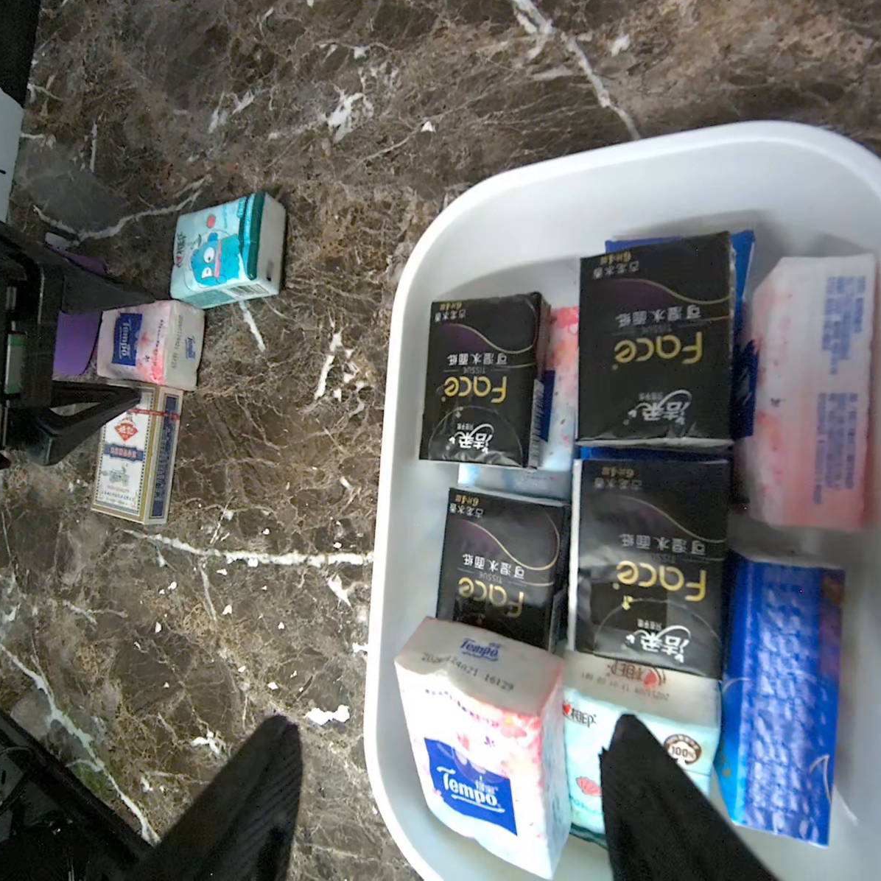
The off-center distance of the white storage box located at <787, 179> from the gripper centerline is 0.103 m to the right.
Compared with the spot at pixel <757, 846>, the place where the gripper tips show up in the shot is higher.
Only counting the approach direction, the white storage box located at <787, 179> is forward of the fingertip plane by 0.108 m.
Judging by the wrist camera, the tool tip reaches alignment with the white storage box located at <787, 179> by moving up.
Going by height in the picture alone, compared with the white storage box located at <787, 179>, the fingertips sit lower.
